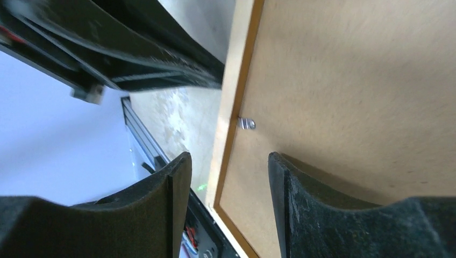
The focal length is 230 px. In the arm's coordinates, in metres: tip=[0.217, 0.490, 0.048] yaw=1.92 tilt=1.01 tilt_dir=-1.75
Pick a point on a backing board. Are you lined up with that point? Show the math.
Backing board: pixel (349, 80)
Spot straight below the gripper: (260, 144)
Error right in the image ≈ 0.053 m
Error up in the image ≈ 0.054 m
Image right, in the arm's axes = (cos(yaw), sin(yaw)) = (cos(1.92), sin(1.92)) = (-0.342, 0.940)
Image up, in the arm's axes = (-sin(yaw), cos(yaw)) = (-0.940, -0.342)
Move = error right * image right + error up * image up = 0.053 * (-0.342, 0.940) + 0.054 * (-0.940, -0.342) = (-0.069, 0.031) m
Target = tip + move = (0.217, 0.490) + (-0.069, 0.031) = (0.148, 0.521) m
Distance to move = sqrt((-0.069)^2 + 0.031^2) = 0.076 m
Lined up (within 0.02 m)? 0.076 >= 0.02, so no
